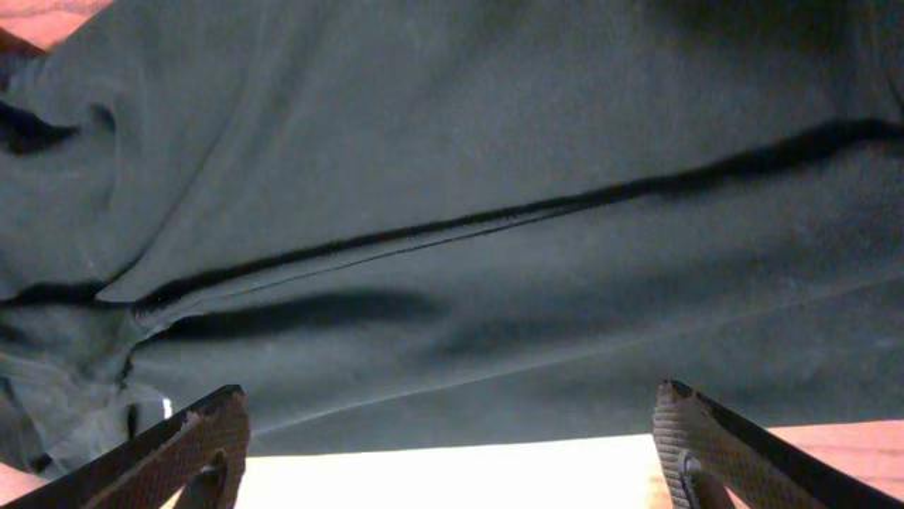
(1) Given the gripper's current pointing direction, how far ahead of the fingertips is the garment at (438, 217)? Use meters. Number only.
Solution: 0.131
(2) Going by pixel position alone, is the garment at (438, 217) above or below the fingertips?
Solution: above
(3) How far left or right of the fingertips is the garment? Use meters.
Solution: left by 0.005
